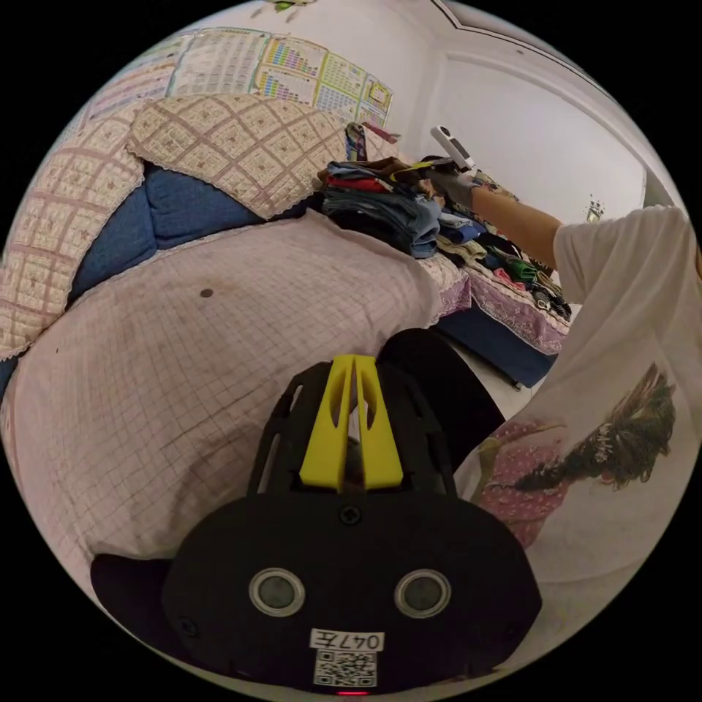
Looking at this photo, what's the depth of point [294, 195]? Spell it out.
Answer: thirty-eight inches
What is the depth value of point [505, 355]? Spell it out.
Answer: sixty-one inches
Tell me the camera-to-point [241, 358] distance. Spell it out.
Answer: fourteen inches
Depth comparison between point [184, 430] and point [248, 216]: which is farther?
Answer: point [248, 216]
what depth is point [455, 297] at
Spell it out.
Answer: fifty-two inches
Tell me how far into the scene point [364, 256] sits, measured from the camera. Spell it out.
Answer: thirty-two inches
